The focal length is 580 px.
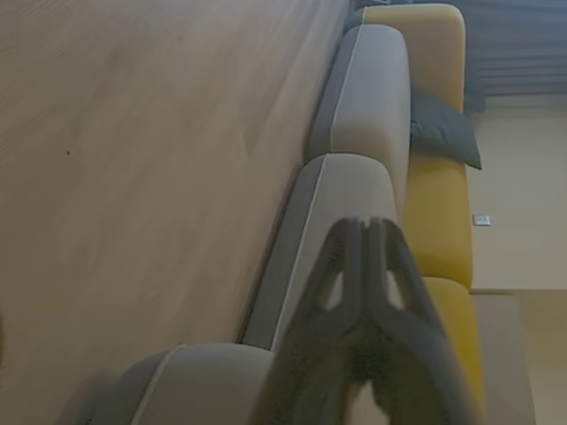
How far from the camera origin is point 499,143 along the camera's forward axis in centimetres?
344.5

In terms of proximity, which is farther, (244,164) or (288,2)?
(288,2)

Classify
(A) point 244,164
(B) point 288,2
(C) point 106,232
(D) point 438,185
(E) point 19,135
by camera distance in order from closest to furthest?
(E) point 19,135, (C) point 106,232, (A) point 244,164, (B) point 288,2, (D) point 438,185

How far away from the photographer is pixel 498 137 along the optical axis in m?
3.512

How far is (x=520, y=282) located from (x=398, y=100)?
3.393ft

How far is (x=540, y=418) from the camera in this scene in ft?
7.791

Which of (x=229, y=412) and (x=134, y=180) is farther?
(x=134, y=180)

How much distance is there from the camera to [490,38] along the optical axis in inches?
144.47

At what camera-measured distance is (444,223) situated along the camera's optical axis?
244.6cm

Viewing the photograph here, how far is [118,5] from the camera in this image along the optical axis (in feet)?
3.089

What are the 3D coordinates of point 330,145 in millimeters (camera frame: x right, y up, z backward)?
(167, 242, -2057)

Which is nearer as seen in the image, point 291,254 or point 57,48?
point 57,48

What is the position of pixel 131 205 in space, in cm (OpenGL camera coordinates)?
(-24.8, 1.4, -100.1)

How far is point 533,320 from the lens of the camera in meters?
2.618

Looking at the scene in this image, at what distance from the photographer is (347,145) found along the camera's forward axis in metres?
2.054

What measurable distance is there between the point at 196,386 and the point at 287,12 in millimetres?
1445

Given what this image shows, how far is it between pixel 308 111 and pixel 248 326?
986 mm

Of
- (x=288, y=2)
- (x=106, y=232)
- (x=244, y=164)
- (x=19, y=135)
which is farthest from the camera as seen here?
(x=288, y=2)

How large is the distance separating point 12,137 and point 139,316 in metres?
0.407

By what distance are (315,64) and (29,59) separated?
5.475 feet

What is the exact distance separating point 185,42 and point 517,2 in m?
3.072

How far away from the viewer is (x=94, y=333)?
907 mm

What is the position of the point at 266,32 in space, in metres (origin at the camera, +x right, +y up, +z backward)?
(-0.053, 0.535, -1.687)
